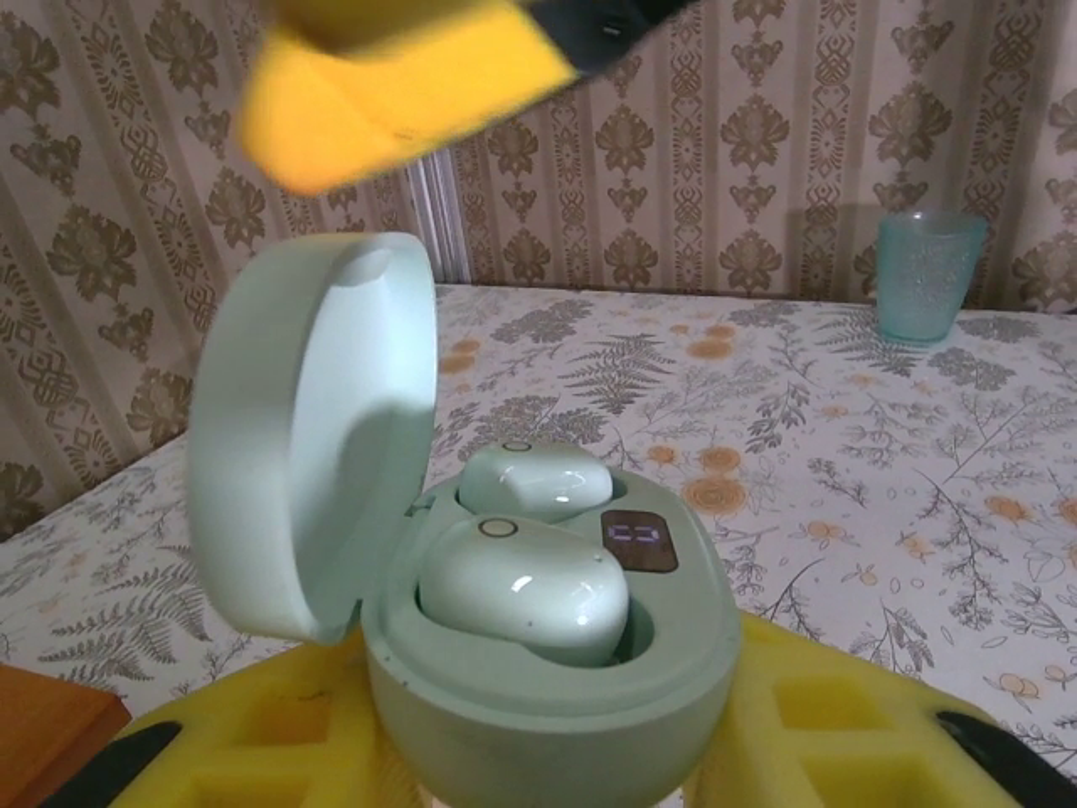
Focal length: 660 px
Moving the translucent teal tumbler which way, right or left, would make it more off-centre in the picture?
Right
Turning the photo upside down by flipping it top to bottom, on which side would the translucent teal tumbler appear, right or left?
Right
